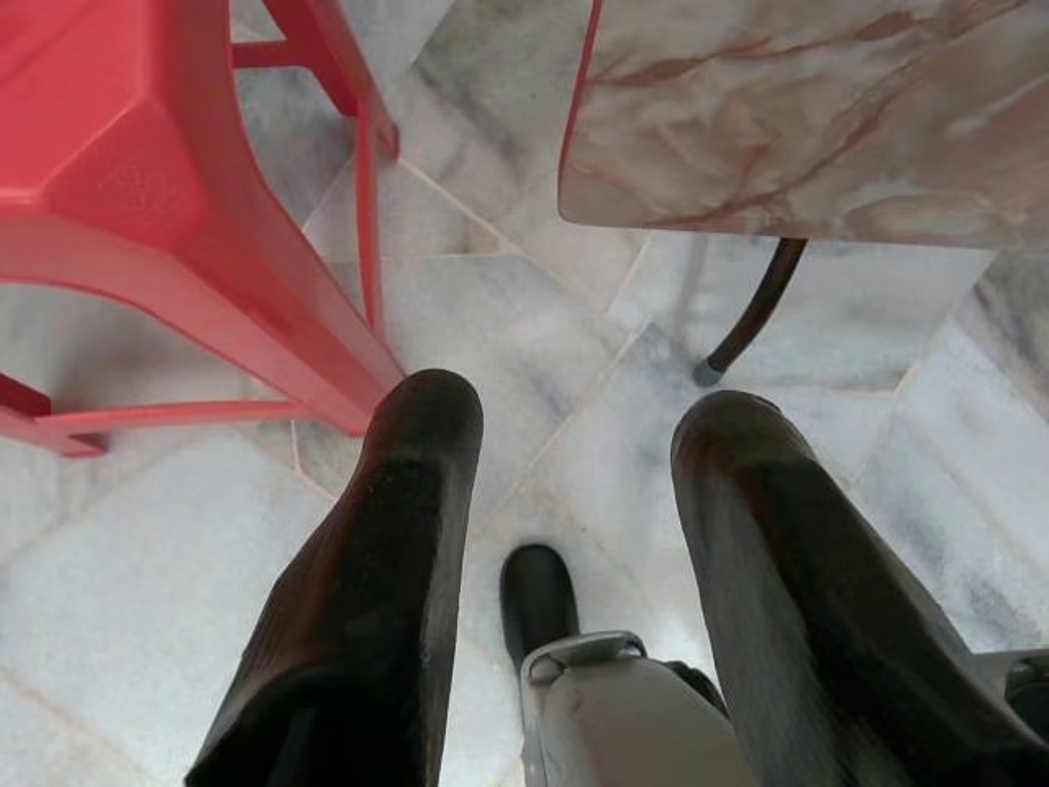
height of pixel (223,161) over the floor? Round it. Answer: 39 cm
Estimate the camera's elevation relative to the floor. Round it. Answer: 66 cm
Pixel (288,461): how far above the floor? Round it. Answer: 0 cm
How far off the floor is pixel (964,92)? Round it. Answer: 40 cm
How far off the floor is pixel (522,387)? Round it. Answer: 0 cm
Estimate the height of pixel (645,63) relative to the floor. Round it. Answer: 41 cm
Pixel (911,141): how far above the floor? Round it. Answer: 36 cm
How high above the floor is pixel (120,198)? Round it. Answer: 43 cm
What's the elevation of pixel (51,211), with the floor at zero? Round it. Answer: 44 cm
